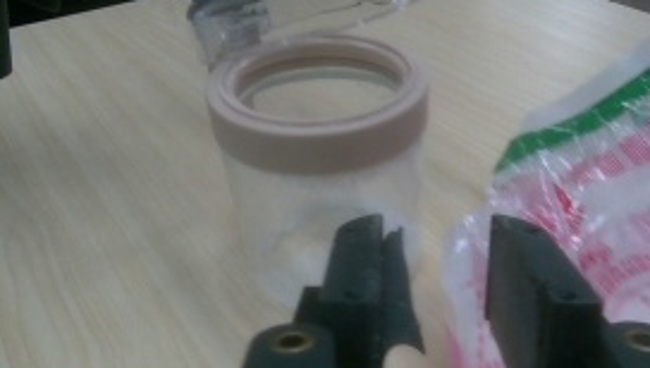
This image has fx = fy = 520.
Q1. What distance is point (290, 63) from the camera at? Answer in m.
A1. ~0.215 m

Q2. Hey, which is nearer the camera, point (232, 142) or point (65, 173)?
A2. Point (232, 142)

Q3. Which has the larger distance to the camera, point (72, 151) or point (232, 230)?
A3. Point (72, 151)

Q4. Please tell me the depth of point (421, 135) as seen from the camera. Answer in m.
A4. ~0.186 m

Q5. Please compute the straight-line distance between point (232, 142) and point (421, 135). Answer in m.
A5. ~0.065 m

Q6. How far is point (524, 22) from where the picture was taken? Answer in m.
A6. ~0.454 m

